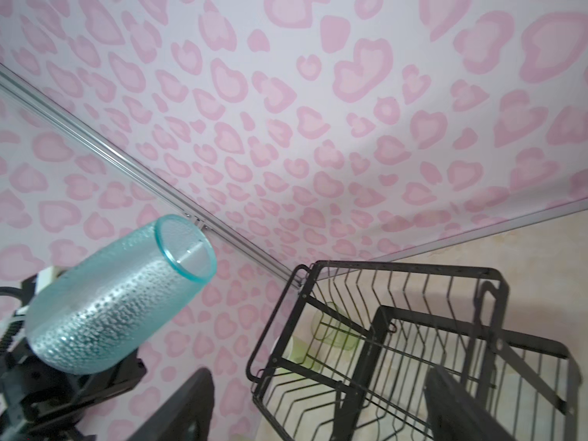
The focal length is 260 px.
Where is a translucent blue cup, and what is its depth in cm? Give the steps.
Location: (115, 297)
Edge pixels: (91, 255), (150, 336)
Apparent span = sqrt((150 - 91)^2 + (336 - 255)^2) = 100 px
Actual span: about 7.1 cm
Distance from the camera = focal length * actual span / apparent span = 260 * 7.1 / 100 = 18.5 cm
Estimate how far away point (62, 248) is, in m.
0.580
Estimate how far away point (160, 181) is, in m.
0.729
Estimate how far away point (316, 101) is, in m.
0.448
